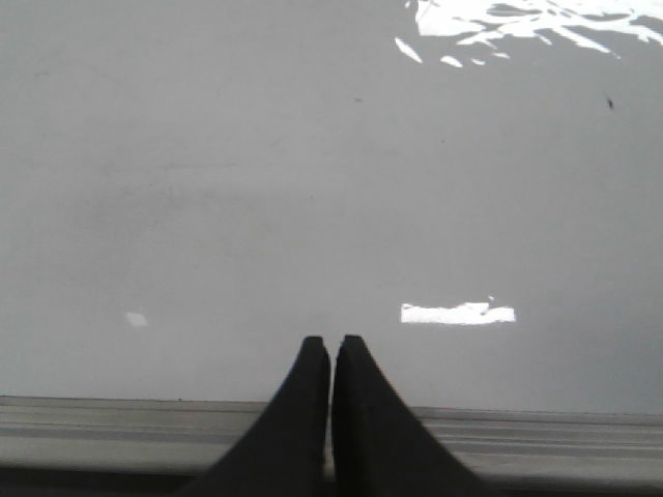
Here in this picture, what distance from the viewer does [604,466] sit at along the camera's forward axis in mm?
143

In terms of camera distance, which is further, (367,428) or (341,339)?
(341,339)

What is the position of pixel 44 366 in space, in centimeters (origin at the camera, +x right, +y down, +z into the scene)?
(-9.8, 4.7, 17.5)

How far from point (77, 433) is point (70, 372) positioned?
26mm

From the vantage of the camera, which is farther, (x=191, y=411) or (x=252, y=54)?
(x=252, y=54)

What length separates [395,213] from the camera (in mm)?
183

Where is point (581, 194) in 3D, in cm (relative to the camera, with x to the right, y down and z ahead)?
(8.8, -1.2, 18.1)

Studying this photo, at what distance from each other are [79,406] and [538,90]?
0.19 metres

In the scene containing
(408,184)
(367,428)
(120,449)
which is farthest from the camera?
(408,184)

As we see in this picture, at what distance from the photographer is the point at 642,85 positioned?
0.616 feet

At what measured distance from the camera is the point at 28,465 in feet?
0.49

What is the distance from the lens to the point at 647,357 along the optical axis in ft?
0.55

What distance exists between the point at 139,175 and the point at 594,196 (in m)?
0.16

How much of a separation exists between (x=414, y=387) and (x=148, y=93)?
0.475 feet

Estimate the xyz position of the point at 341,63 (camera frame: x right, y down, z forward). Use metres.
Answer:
(0.003, -0.062, 0.195)

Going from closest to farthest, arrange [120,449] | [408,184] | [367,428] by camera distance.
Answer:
[367,428], [120,449], [408,184]

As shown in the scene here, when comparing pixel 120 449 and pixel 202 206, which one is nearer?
pixel 120 449

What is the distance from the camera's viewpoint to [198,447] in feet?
0.49

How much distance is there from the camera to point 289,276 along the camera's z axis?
0.599 ft

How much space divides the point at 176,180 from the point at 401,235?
0.280 ft

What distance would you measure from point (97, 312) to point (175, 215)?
1.69 inches

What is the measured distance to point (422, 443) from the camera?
74mm

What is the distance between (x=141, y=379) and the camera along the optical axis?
0.563 feet
